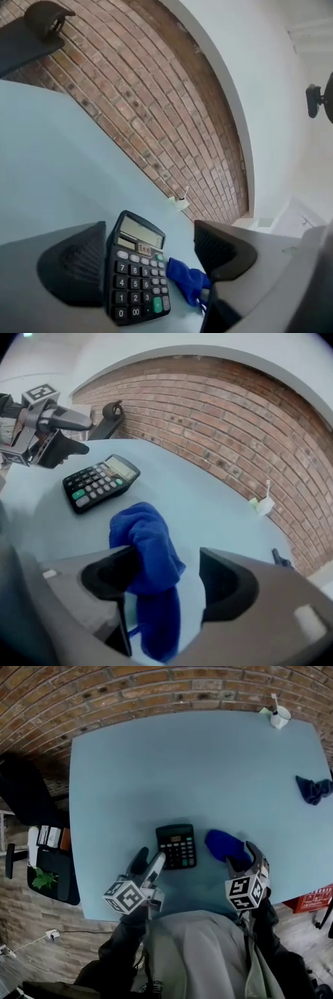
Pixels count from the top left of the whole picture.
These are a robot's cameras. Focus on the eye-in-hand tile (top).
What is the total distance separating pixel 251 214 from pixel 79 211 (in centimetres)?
193.2

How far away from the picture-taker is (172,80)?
0.513 m

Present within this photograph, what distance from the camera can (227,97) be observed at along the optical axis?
0.588 meters

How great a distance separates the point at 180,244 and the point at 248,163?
82.1cm

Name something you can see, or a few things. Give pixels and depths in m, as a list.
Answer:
- calculator [136, 269]: 0.114 m

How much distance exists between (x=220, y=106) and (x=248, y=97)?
174 mm

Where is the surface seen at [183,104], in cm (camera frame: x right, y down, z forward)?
(9.6, -33.7, 58.3)

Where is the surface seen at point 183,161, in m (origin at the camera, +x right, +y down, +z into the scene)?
(0.112, -0.029, 0.735)

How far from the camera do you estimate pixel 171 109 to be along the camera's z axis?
0.576 metres

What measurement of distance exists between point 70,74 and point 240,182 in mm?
1511

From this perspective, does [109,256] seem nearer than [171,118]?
Yes

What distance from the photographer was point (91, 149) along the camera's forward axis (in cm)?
28.3

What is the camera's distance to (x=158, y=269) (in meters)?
0.142

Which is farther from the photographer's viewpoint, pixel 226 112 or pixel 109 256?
pixel 226 112

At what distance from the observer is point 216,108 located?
657mm

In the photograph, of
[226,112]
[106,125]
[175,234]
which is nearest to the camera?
[175,234]

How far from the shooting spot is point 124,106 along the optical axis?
490 millimetres

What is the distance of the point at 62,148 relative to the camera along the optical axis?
173 mm
